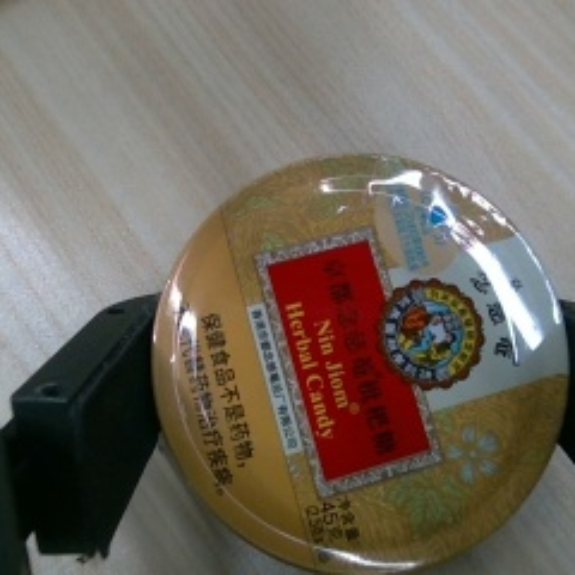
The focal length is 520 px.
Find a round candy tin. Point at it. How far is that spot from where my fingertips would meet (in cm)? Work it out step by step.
Where the fingertips would meet: at (342, 317), depth ≈ 11.2 cm
Round candy tin: at (360, 339), depth ≈ 8.6 cm
Forward = object depth − fingertip depth = 8.6 − 11.2 = -2.6 cm
Right of the fingertips ≈ 0.1 cm
Down from the fingertips ≈ 0.2 cm
Total distance = √(forward² + right² + down²) = √((-2.6)² + 0.1² + 0.2²) = 2.6 cm
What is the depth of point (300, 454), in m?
0.082
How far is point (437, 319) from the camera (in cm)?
8.7
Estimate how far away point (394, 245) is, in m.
0.088
